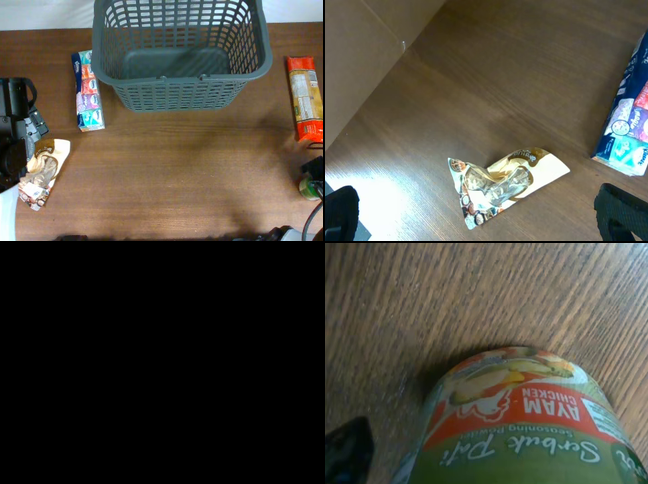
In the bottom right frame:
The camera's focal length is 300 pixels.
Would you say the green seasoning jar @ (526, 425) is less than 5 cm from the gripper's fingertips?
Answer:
yep
